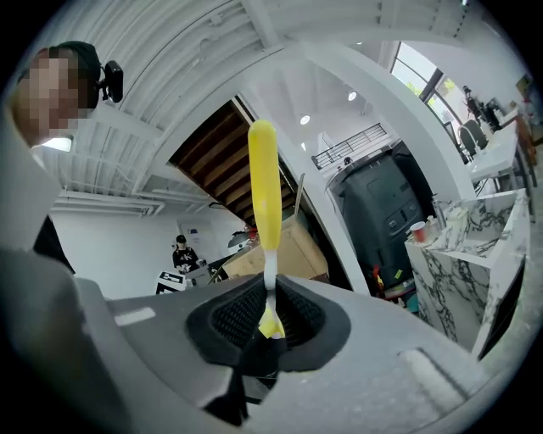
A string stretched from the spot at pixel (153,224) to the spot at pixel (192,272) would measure 196.7 centimetres.
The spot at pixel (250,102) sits 100.2 centimetres from the camera.
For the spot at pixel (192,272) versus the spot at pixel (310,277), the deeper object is the spot at pixel (192,272).
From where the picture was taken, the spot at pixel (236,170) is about 200.3 centimetres away.
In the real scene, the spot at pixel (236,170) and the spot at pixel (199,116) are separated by 99.4 centimetres, point to point.
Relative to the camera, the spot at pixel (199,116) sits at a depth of 111.1 centimetres.
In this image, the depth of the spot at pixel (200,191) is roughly 268.7 centimetres.
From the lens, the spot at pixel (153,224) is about 205.4 centimetres away.
